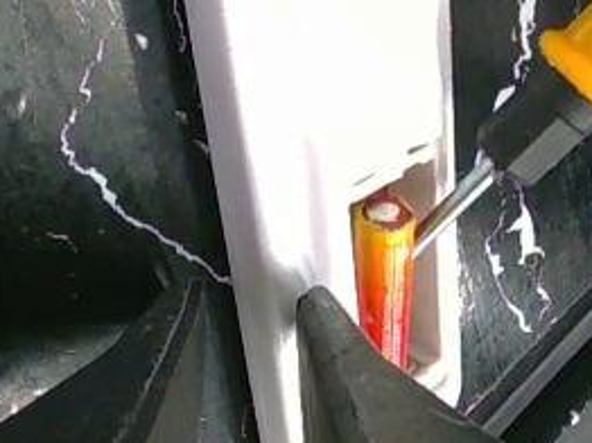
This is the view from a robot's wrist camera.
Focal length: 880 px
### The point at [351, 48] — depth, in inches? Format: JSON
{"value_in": 5.6}

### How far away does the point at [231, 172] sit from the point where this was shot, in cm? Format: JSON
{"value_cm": 14.1}

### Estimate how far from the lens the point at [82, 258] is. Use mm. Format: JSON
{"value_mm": 137}

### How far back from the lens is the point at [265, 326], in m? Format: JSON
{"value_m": 0.154}

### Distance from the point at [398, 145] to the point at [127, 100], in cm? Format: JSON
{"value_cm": 4.9}

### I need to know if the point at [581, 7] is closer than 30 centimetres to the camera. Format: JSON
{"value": true}

